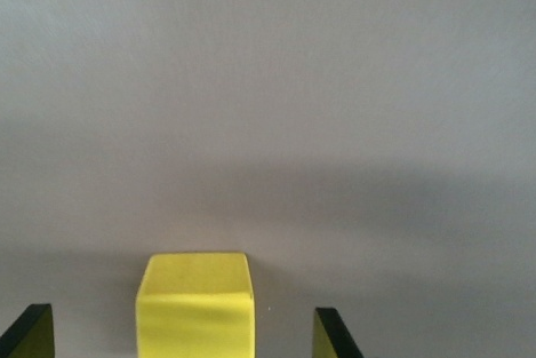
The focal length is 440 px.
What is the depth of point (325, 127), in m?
0.216
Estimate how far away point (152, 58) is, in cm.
21.2
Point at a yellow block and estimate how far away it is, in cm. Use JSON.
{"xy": [194, 325], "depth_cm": 18.3}
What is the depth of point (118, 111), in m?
0.216
